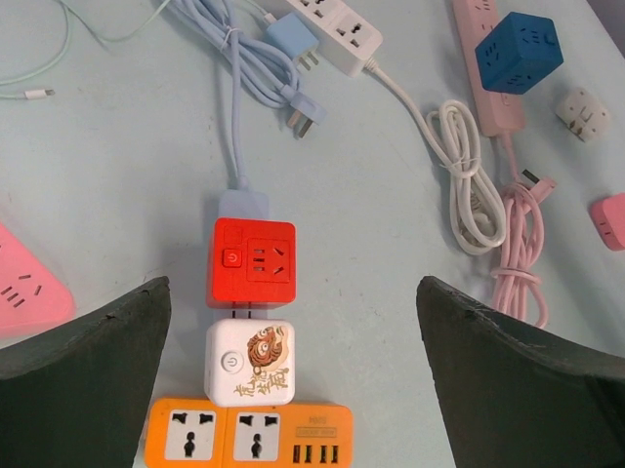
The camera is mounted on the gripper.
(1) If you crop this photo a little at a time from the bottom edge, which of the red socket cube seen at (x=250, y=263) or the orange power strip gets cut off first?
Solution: the orange power strip
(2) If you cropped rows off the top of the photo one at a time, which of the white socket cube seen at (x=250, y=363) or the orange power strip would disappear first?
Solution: the white socket cube
